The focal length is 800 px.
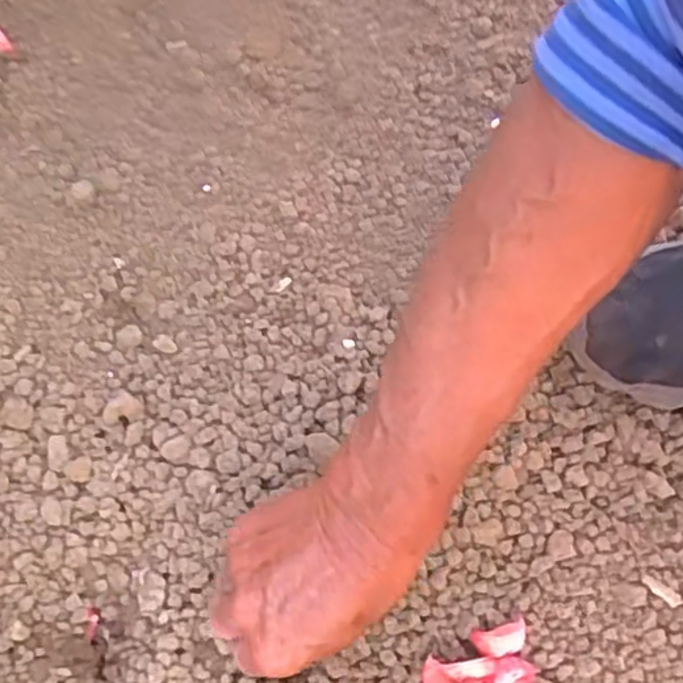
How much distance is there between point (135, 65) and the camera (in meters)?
0.59

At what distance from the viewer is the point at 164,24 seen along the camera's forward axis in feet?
1.96

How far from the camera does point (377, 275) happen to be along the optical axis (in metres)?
0.55

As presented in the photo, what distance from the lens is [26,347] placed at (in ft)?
1.71

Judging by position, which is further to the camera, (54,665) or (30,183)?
(30,183)

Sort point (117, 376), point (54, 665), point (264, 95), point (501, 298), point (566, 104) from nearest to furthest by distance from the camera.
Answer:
point (566, 104) < point (501, 298) < point (54, 665) < point (117, 376) < point (264, 95)

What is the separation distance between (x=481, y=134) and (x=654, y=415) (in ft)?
0.76

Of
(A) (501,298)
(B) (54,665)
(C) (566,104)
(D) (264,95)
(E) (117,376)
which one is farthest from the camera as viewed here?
(D) (264,95)

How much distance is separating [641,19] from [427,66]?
1.158ft

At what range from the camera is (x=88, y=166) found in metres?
0.57

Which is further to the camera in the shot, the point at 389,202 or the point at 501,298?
the point at 389,202

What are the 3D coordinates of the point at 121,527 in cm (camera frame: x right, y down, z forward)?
(-13.3, 11.3, 48.7)

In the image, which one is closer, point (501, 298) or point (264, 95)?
point (501, 298)

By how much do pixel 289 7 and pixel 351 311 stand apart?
249mm

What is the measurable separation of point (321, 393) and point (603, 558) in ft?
0.66

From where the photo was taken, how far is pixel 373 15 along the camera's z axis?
2.001ft

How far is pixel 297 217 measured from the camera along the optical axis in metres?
0.56

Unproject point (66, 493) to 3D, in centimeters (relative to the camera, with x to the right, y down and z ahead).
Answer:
(-16.7, 9.2, 48.8)

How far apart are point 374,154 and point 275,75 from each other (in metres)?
0.10

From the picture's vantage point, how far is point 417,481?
0.36 meters

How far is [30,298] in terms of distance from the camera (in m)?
0.53

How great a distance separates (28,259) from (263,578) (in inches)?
11.38

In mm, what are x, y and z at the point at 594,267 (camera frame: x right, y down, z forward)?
(100, -29, 316)
